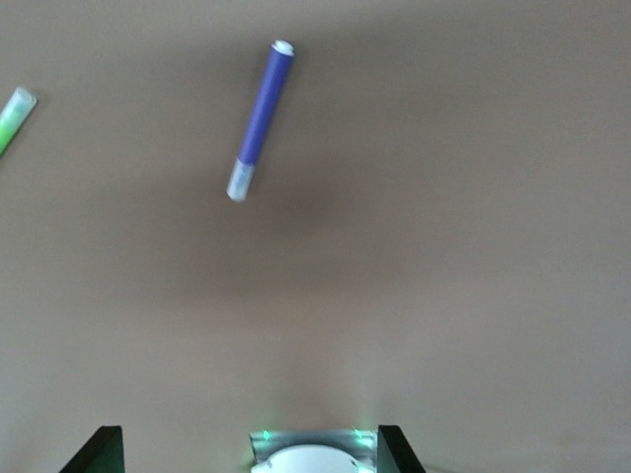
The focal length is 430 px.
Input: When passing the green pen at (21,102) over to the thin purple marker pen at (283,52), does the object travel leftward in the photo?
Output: No
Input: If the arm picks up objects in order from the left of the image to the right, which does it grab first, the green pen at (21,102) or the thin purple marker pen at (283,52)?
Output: The green pen
